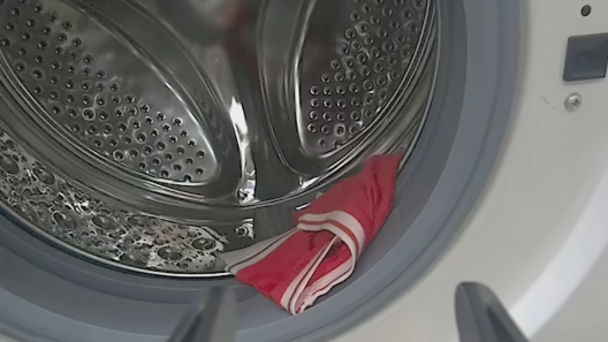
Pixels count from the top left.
the grey seal at (374, 278) range from camera = 32.5 cm
3D distance between the spot at pixel (542, 130) and the porthole at (341, 311) = 15.4 cm
the porthole at (341, 311) camera depth = 33.5 cm
